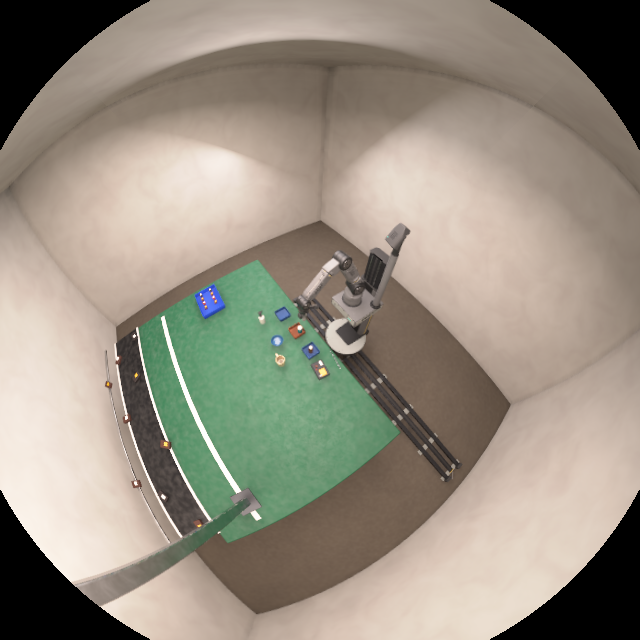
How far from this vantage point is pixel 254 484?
1.089 m

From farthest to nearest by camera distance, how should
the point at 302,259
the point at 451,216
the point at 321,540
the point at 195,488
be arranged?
1. the point at 302,259
2. the point at 451,216
3. the point at 321,540
4. the point at 195,488

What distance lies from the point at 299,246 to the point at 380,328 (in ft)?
6.179

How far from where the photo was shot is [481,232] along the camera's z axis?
163.8 centimetres

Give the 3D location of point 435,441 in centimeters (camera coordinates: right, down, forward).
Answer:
(125.7, 132.2, 188.7)

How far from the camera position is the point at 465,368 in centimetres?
237.8

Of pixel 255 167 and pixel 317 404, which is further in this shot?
pixel 255 167

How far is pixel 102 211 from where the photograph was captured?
1383mm

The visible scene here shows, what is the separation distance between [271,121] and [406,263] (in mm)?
2675

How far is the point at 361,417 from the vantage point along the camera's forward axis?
1370 mm

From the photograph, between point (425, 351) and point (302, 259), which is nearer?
point (425, 351)

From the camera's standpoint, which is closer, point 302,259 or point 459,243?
point 459,243

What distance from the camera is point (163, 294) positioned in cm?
284.6

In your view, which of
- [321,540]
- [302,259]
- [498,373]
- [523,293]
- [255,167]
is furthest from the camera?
[302,259]

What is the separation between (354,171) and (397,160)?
0.780m

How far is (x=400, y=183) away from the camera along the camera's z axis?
2.119 m

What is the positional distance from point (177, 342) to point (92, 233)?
1954 millimetres

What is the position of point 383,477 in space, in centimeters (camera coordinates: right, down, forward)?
(63.8, 158.3, 173.0)

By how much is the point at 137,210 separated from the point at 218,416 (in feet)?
8.286

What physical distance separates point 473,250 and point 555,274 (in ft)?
3.078

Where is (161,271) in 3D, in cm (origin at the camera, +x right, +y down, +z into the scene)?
(-233.3, -71.4, 256.8)

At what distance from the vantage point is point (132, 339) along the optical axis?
1.570 m

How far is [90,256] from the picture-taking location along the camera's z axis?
1571mm
